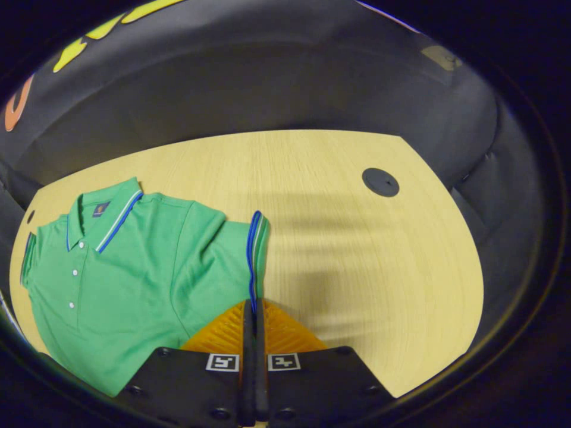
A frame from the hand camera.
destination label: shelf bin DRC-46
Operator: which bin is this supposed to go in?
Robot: it should go in bin DRC-46.
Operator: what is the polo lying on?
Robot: it's lying on a light wood table.
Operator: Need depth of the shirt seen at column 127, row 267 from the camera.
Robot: 5.6 inches
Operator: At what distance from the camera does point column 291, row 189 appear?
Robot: 8.7 inches
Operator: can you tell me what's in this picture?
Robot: a gripper is at the edge of a green polo shirt's sleeve, with the shirt laid out on a light wooden table and dark material around the back.
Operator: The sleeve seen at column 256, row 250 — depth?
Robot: 6.7 inches
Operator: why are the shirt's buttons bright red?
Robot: they aren't red, the buttons on the shirt are white.
